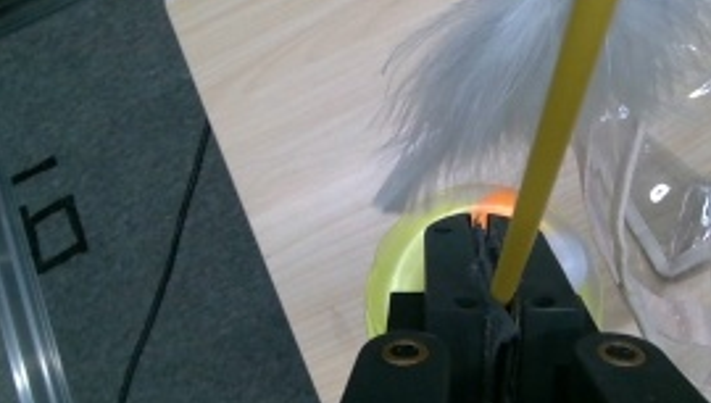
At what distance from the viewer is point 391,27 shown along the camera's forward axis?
0.416 m

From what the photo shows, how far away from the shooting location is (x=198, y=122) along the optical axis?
1165 mm

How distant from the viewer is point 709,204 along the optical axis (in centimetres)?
33.5

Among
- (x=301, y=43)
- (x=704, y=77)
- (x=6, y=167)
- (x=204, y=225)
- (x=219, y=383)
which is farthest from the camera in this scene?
(x=6, y=167)

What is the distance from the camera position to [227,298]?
1071 mm

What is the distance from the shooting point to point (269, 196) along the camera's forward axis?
40.7 centimetres

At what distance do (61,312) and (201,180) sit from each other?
358 mm

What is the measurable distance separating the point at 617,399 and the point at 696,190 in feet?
1.109

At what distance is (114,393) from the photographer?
1077 millimetres

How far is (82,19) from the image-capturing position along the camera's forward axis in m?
1.277

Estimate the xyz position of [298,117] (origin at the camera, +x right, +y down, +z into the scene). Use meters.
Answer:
(-0.038, -0.059, 0.416)

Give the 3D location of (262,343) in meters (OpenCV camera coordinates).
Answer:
(-0.164, 0.255, 1.038)

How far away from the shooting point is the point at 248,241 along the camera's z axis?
1089 millimetres

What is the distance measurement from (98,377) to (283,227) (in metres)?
0.863

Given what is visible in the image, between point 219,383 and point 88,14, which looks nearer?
point 219,383

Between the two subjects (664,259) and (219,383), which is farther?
(219,383)

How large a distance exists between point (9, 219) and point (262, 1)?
3.245ft

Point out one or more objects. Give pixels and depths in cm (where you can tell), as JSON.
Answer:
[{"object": "metal rail", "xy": [17, 314], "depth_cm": 115.5}, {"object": "yellow stem", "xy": [556, 117]}, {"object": "feather", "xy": [491, 77]}]
